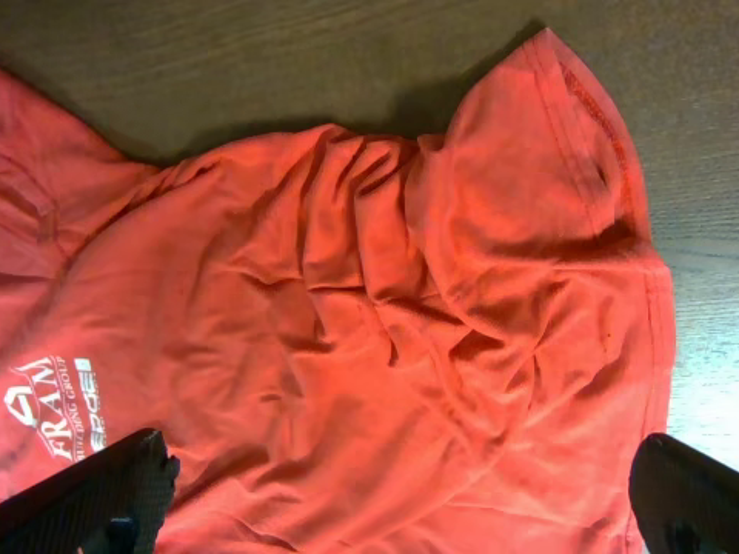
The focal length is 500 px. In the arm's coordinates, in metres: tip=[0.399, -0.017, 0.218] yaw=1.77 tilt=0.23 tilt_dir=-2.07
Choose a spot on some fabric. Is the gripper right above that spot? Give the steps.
Fabric: pixel (345, 302)
Spot straight below the gripper: (464, 240)
Error right in the picture ≈ -0.073 m
Error up in the picture ≈ -0.045 m
Picture right, in the arm's axes = (cos(yaw), sin(yaw)) = (cos(1.77), sin(1.77)) = (-0.198, 0.980)
Picture up, in the arm's axes = (-sin(yaw), cos(yaw)) = (-0.980, -0.198)
Move = error right × picture right + error up × picture up = -0.073 × (-0.198, 0.980) + (-0.045) × (-0.980, -0.198) = (0.059, -0.063) m
Goal = tip + move = (0.399, -0.017) + (0.059, -0.063) = (0.458, -0.080) m
Distance to move = √(0.059² + (-0.063)²) = 0.086 m
Lined up (within 0.02 m)? 0.086 ≥ 0.02, so no
